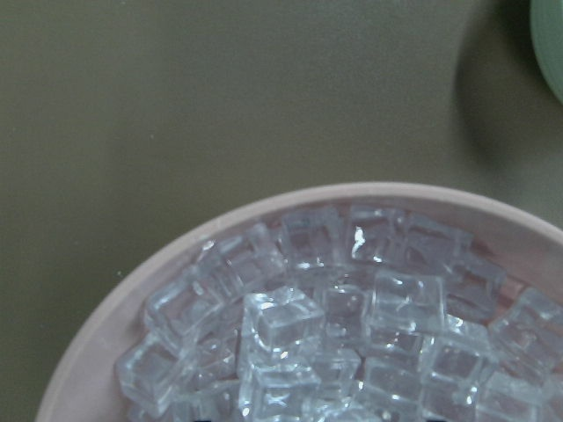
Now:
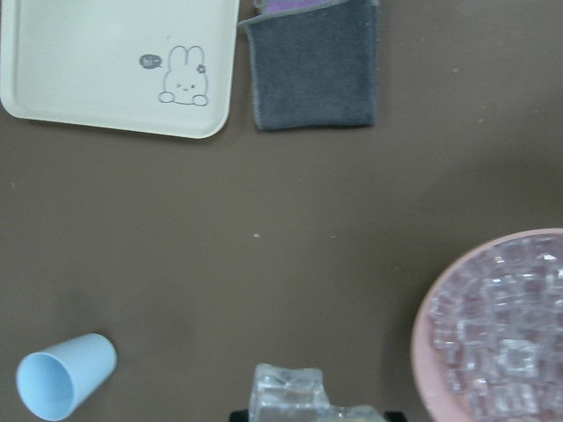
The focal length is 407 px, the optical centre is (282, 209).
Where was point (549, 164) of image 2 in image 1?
[386, 77]
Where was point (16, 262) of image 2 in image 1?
out of view
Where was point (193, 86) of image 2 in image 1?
out of view
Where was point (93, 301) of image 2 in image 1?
out of view
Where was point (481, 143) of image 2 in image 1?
[271, 29]
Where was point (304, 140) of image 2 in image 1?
out of view
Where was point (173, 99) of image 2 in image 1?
out of view
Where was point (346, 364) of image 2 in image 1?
out of view
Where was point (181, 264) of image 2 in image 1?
out of view
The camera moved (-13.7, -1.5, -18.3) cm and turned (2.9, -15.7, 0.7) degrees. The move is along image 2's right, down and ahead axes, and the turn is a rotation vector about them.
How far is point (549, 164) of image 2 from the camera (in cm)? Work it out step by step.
In image 1: (386, 77)
Lens distortion: small
With the camera's turn undone = (386, 77) rotated by (-2.9, 15.7, -0.7) degrees = (513, 83)
Shift in y = 83 - 164 = -81 px
Pixels from centre = 83 - 209 = -126 px
Depth = (focal length * move down - pixels from centre * move ahead) / shift = (407 * (-1.5) - (-126) * (-18.3)) / (-81) = (-610.5 - 2305.8) / (-81) = -2916.3 / (-81) = 36.0 cm
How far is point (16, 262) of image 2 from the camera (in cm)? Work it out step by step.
In image 1: out of view, so can't triangulate
Depth by eye: about 53.4 cm
